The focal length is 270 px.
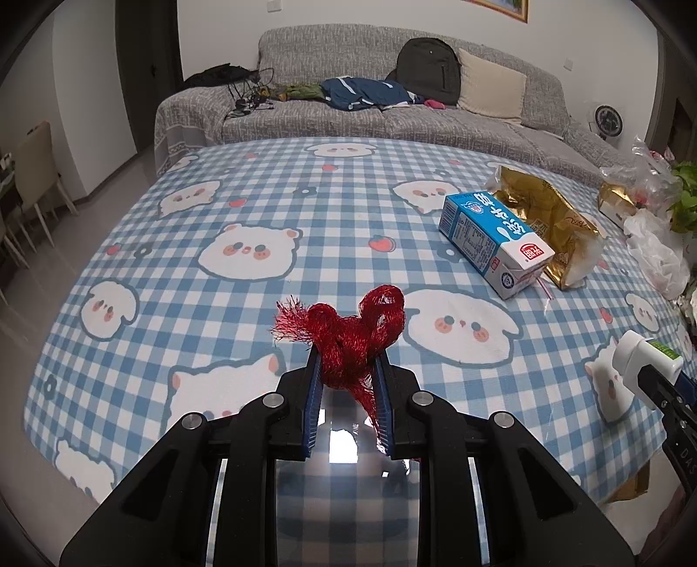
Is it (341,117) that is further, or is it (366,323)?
(341,117)

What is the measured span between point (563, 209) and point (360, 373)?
0.274 metres

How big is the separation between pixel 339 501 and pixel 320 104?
1161 millimetres

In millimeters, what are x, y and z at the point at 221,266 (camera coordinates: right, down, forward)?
(-118, -19, 234)

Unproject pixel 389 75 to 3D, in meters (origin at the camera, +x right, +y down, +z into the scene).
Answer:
(0.226, -1.093, 1.062)

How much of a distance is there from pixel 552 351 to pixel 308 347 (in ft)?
0.670

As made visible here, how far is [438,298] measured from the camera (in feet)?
0.702

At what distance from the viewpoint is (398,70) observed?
1012 mm

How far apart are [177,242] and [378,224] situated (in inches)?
8.91

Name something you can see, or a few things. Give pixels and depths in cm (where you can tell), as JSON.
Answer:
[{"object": "scrunched red mesh net", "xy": [349, 336]}, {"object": "checked tablecloth", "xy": [182, 280], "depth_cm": 22.1}]

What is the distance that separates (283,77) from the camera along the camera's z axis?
3.514ft

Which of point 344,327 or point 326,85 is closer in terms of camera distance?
point 344,327

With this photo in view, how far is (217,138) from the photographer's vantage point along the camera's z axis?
2.649 feet

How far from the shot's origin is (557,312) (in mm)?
203

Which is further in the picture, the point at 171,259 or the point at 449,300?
the point at 171,259

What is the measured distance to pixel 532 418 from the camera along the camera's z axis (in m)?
0.141

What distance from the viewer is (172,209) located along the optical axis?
306mm

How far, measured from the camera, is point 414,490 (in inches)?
4.70
